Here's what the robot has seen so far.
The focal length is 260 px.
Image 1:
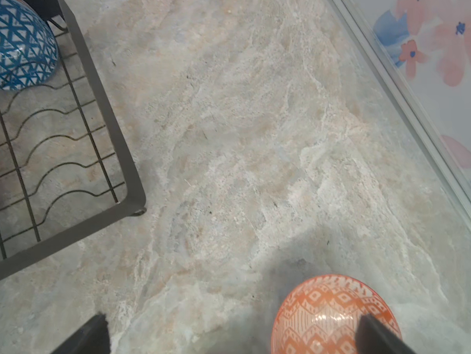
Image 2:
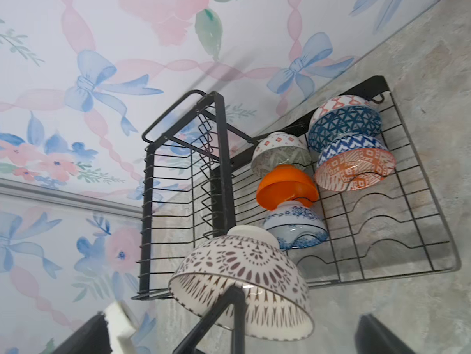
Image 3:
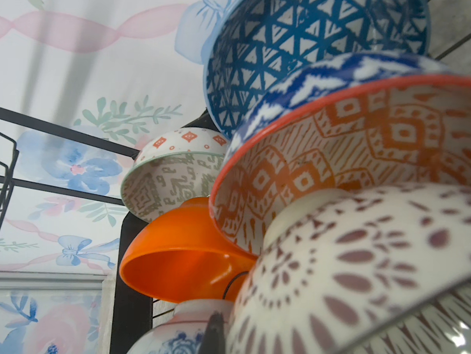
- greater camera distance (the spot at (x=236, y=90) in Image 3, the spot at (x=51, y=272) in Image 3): spot at (x=51, y=272) in Image 3
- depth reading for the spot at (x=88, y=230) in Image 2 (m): 0.80
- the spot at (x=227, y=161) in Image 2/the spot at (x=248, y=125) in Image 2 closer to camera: spot at (x=227, y=161) in Image 2
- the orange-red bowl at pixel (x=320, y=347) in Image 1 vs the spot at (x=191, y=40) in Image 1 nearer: orange-red bowl at pixel (x=320, y=347) in Image 1
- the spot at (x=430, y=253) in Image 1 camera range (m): 0.30
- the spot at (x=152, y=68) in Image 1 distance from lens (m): 0.36
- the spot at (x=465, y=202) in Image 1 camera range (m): 0.35
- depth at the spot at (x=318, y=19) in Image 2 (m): 0.47
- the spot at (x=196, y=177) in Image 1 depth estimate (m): 0.32
